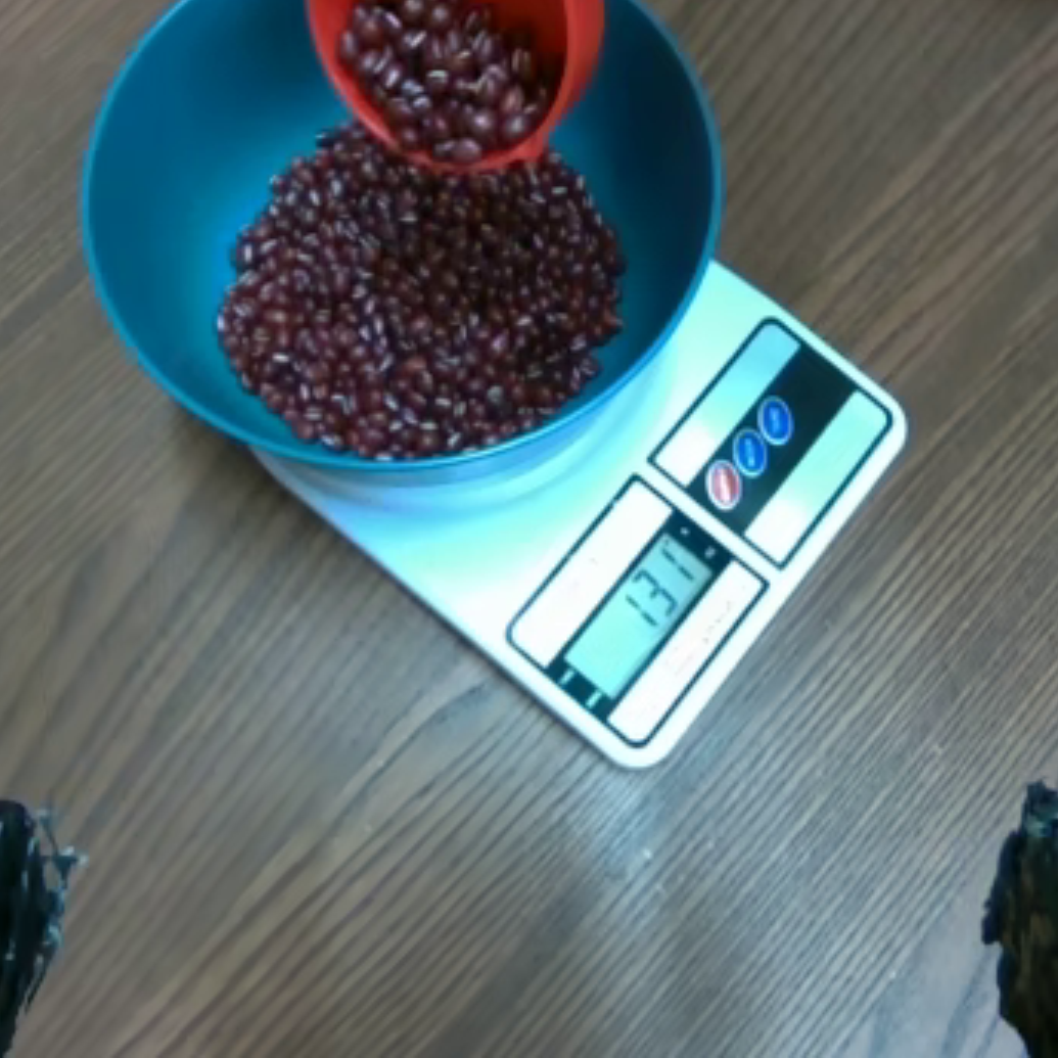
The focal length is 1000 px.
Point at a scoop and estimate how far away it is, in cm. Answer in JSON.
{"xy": [541, 1], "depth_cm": 20.4}
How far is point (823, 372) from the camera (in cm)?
33.2
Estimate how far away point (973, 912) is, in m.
0.301
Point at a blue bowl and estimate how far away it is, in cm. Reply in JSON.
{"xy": [219, 105], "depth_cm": 29.8}
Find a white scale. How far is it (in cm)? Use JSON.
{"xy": [614, 553], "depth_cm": 31.2}
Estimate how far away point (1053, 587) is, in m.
0.330
